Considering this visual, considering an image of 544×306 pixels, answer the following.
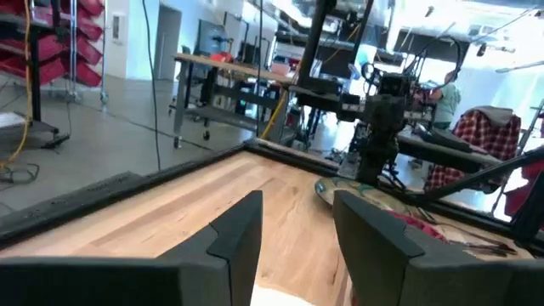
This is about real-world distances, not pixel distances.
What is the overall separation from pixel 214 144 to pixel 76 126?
155.1 cm

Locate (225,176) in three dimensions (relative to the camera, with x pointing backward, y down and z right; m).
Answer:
(-0.641, 0.048, -0.113)

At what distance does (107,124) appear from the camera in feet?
11.01

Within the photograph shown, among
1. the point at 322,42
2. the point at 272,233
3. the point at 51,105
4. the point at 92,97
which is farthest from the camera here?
the point at 92,97

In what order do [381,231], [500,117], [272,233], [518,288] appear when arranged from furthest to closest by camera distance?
[500,117] > [272,233] > [381,231] > [518,288]

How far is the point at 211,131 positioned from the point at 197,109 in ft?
2.00

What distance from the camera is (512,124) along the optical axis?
7.440 feet

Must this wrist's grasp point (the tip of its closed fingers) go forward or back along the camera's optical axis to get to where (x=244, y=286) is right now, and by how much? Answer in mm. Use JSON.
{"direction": "back", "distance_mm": 37}

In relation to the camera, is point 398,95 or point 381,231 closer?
point 381,231

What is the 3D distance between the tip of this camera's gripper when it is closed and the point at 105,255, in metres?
0.33

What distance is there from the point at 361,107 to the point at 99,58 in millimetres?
4739

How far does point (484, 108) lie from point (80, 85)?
504.9 cm

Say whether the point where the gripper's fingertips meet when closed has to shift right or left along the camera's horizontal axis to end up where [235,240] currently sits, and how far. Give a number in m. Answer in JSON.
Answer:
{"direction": "left", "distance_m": 0.019}

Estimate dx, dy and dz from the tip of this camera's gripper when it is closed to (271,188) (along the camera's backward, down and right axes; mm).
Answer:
(-522, 55, -16)

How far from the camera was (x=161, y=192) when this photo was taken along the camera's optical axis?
50.4 centimetres

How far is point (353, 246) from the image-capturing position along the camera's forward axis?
86 millimetres

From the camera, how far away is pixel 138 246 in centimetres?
35.8

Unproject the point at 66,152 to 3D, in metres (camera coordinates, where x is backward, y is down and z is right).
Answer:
(-2.427, -0.028, -1.848)

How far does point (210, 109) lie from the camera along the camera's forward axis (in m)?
3.57

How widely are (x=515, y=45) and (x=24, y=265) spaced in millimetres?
6046

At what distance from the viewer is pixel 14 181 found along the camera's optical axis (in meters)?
1.85

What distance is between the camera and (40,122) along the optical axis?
253.0 cm

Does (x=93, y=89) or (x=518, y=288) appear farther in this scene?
(x=93, y=89)

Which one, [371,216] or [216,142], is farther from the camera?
[216,142]

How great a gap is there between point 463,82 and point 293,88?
488.6 cm

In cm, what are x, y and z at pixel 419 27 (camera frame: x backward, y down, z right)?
(-469.3, -220.5, 250.1)

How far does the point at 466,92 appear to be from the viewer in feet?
15.36
